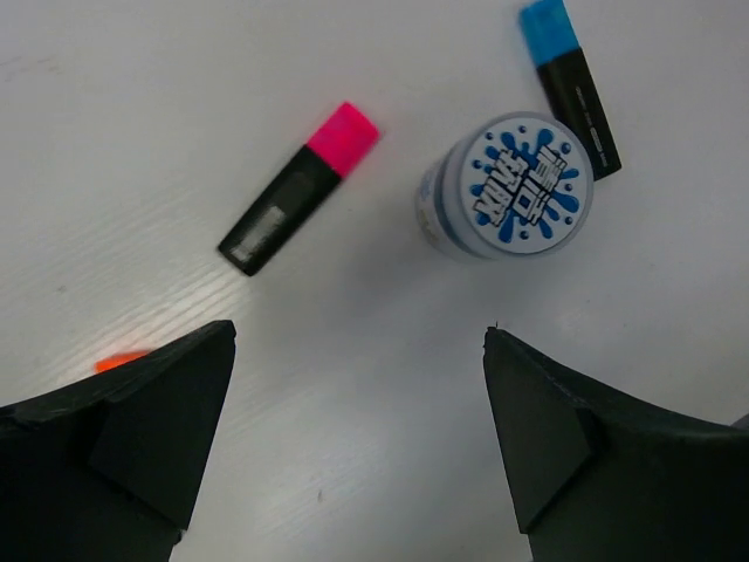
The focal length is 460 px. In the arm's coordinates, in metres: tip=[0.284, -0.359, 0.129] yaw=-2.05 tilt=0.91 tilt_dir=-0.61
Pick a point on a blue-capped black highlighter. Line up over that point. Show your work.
Blue-capped black highlighter: at (557, 55)
Spot straight below the gripper: (332, 317)
Error right in the picture ≈ 0.121 m
Error up in the picture ≈ 0.145 m
Picture right, in the arm's axes = (cos(yaw), sin(yaw)) = (cos(-2.05), sin(-2.05)) = (-0.461, -0.887)
Picture up, in the arm's axes = (-sin(yaw), cos(yaw)) = (0.887, -0.461)
Move = error right · picture right + error up · picture up = 0.121 · (-0.461, -0.887) + 0.145 · (0.887, -0.461) = (0.073, -0.174) m
Goal = tip + move = (0.284, -0.359) + (0.073, -0.174) = (0.357, -0.533) m
Distance to move = √(0.073² + (-0.174)²) = 0.189 m
Lined up already (within 0.02 m)? 0.189 ≥ 0.02, so no
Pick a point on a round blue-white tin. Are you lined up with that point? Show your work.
Round blue-white tin: at (510, 190)
Spot straight below the gripper: (332, 317)
Error right in the picture ≈ 0.070 m
Error up in the picture ≈ 0.058 m
Picture right, in the arm's axes = (cos(yaw), sin(yaw)) = (cos(-2.05), sin(-2.05)) = (-0.461, -0.887)
Picture up, in the arm's axes = (-sin(yaw), cos(yaw)) = (0.887, -0.461)
Move = error right · picture right + error up · picture up = 0.070 · (-0.461, -0.887) + 0.058 · (0.887, -0.461) = (0.019, -0.089) m
Goal = tip + move = (0.284, -0.359) + (0.019, -0.089) = (0.303, -0.448) m
Distance to move = √(0.019² + (-0.089)²) = 0.091 m
Lined up (within 0.02 m)? 0.091 ≥ 0.02, so no
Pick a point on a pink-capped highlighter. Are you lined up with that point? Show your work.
Pink-capped highlighter: at (334, 151)
Spot straight below the gripper: (332, 317)
Error right in the picture ≈ -0.001 m
Error up in the picture ≈ 0.087 m
Picture right, in the arm's axes = (cos(yaw), sin(yaw)) = (cos(-2.05), sin(-2.05)) = (-0.461, -0.887)
Picture up, in the arm's axes = (-sin(yaw), cos(yaw)) = (0.887, -0.461)
Move = error right · picture right + error up · picture up = -0.001 · (-0.461, -0.887) + 0.087 · (0.887, -0.461) = (0.078, -0.039) m
Goal = tip + move = (0.284, -0.359) + (0.078, -0.039) = (0.362, -0.398) m
Distance to move = √(0.078² + (-0.039)²) = 0.087 m
Lined up (within 0.02 m)? 0.087 ≥ 0.02, so no
